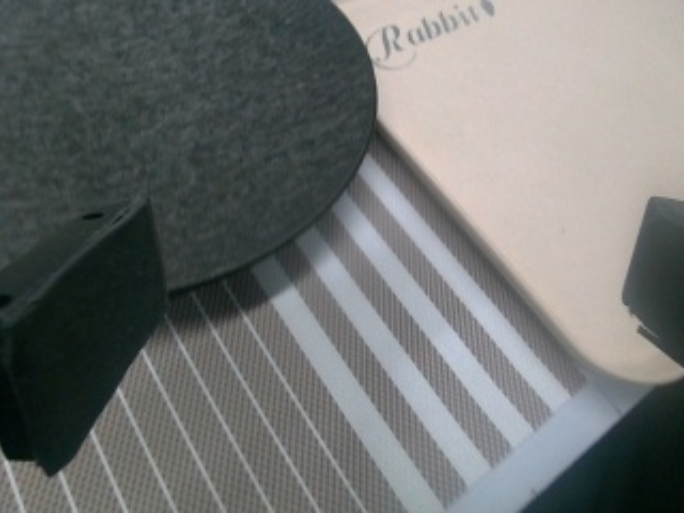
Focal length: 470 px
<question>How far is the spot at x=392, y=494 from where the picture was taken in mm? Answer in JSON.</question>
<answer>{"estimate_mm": 160}</answer>
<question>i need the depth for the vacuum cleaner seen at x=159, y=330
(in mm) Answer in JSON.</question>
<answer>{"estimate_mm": null}</answer>
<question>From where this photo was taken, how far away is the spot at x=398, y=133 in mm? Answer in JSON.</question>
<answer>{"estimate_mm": 233}</answer>
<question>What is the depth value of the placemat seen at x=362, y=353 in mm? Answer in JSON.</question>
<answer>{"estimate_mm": 182}</answer>
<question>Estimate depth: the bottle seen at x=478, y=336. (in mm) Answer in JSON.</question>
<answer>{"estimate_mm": null}</answer>
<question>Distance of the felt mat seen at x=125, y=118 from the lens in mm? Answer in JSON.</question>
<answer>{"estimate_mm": 213}</answer>
